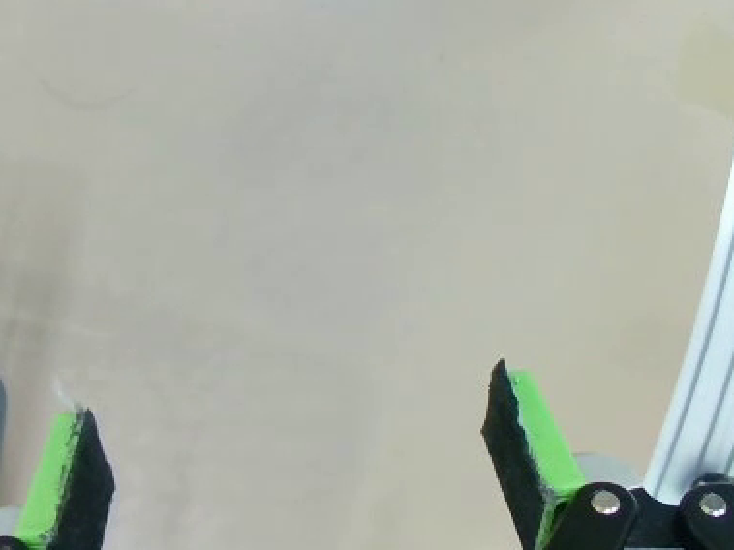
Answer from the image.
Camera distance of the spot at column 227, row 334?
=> 303mm
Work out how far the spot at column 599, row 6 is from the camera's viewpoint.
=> 307mm
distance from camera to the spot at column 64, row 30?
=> 285mm
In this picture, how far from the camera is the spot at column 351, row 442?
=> 312mm
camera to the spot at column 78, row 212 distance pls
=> 292mm
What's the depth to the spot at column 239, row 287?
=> 302mm
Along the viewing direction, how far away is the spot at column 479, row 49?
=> 303mm
